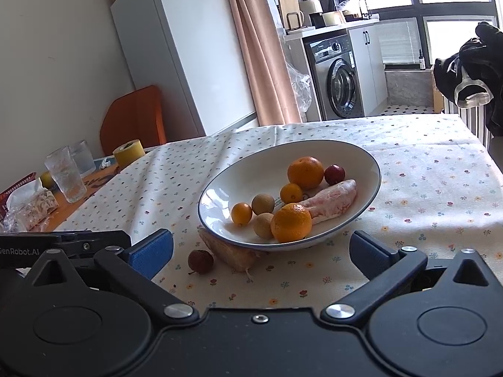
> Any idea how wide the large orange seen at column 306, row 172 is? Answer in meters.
The large orange seen at column 306, row 172: about 0.044 m.
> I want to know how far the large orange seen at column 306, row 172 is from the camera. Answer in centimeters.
Its depth is about 32.3 cm.
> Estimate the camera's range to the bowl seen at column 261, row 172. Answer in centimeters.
Maybe 38.1 cm.
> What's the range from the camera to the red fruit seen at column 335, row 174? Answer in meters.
The red fruit seen at column 335, row 174 sits about 0.320 m away.
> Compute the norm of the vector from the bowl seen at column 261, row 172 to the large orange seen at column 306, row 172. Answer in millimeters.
I'd say 79 mm.
